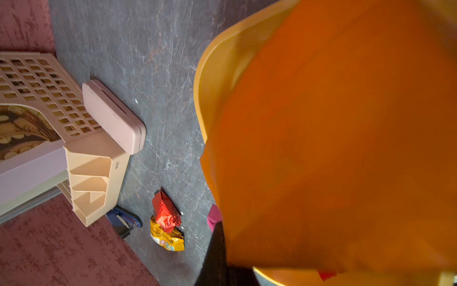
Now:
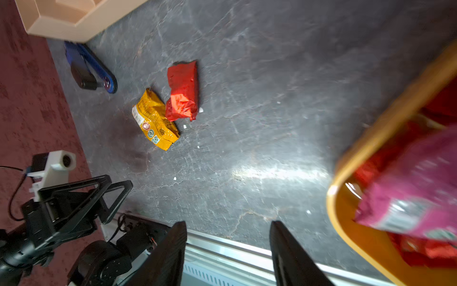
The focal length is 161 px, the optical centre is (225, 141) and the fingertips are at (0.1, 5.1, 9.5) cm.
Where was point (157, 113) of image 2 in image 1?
[162, 230]
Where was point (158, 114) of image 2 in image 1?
[162, 231]
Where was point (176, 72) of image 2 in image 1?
[154, 201]
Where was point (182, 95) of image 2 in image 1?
[162, 215]
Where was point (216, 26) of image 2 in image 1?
[156, 165]
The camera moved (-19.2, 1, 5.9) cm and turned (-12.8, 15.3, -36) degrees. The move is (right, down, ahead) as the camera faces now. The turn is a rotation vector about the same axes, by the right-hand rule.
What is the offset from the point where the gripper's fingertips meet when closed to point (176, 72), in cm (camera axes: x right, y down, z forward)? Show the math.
In image 1: (154, 201)
Lens distortion: small
Corrected for the turn = (154, 201) rotated by (12.8, -15.3, 36) degrees = (84, 97)
Disparity in x = 84 - 176 = -92 px
Pixels from centre = 84 - 225 = -141 px
Depth = (focal length * move right - pixels from centre * move ahead) / disparity = (161 * (-19.2) - (-141) * 5.9) / (-92) = (-3091.2 - (-831.9)) / (-92) = -2259.3 / (-92) = 24.6 cm
Right of the camera ≈ -7.6 cm
Down from the camera ≈ -9.8 cm
Offset = (right, down, depth) - fingertips = (-7.6, -9.8, 24.6) - (0.1, 5.1, 9.5) = (-7.7, -14.9, 15.1) cm
Between the fingers? no
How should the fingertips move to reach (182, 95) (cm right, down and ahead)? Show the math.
In image 1: (162, 215)
Lens distortion: small
Corrected for the turn = (162, 215) rotated by (12.8, -15.3, 36) degrees = (86, 116)
Disparity in x = 86 - 182 = -96 px
Pixels from centre = 86 - 225 = -139 px
Depth = (focal length * move right - pixels from centre * move ahead) / disparity = (161 * (-19.2) - (-139) * 5.9) / (-96) = (-3091.2 - (-820.1)) / (-96) = -2271.1 / (-96) = 23.7 cm
Right of the camera ≈ -6.3 cm
Down from the camera ≈ -6.2 cm
Offset = (right, down, depth) - fingertips = (-6.3, -6.2, 23.7) - (0.1, 5.1, 9.5) = (-6.4, -11.3, 14.2) cm
Between the fingers? no
